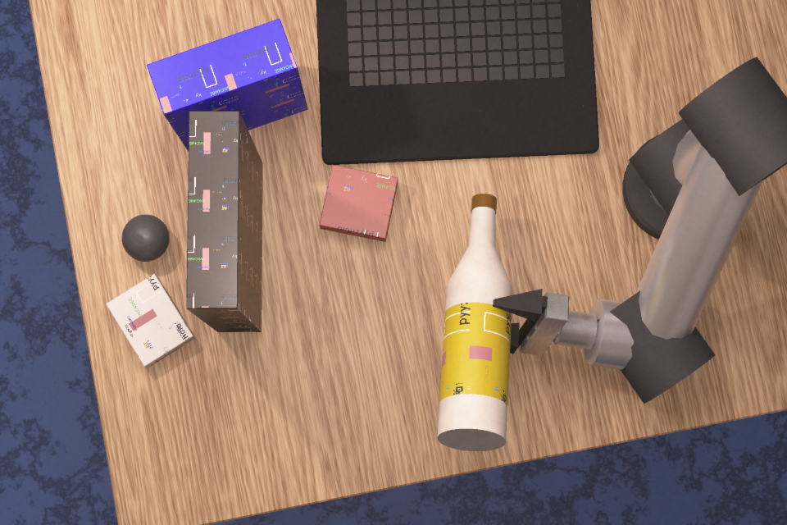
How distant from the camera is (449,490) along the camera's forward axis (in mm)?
2611

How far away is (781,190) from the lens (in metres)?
1.93

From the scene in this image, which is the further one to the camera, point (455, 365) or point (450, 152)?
point (450, 152)

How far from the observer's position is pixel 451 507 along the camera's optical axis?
102.68 inches

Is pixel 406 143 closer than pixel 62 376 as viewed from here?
Yes

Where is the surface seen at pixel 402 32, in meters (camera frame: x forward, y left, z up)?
(1.941, -0.011, 0.282)

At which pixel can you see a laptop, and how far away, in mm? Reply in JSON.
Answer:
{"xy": [455, 79], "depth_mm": 1933}

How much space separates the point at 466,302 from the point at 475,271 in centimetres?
3.9

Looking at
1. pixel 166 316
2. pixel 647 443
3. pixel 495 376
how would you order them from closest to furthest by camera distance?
pixel 495 376
pixel 166 316
pixel 647 443

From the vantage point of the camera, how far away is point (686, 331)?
179.5 cm

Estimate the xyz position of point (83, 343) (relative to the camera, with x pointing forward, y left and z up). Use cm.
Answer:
(264.6, 51.9, -13.5)

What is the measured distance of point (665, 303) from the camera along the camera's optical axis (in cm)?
176.9

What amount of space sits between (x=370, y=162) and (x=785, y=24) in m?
0.54

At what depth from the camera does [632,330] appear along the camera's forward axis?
1.80m

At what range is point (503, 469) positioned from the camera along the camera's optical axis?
102.98 inches

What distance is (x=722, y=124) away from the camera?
5.387ft

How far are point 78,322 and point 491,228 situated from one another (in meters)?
1.04

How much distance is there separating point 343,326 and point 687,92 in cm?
51.0
